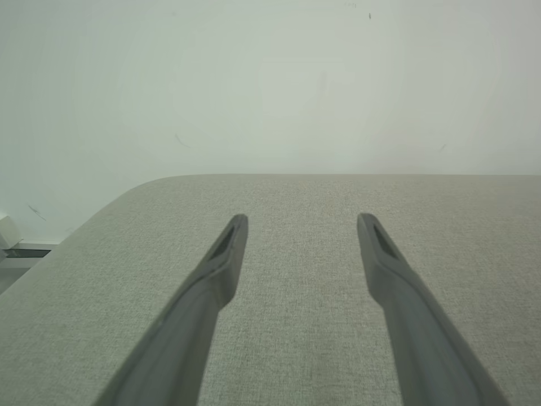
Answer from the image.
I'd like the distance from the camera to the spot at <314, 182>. 43 cm
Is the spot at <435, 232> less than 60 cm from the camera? yes
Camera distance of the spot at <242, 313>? 23 cm
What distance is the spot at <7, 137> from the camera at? 71 cm
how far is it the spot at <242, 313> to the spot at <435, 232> 22 cm
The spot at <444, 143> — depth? 57 cm
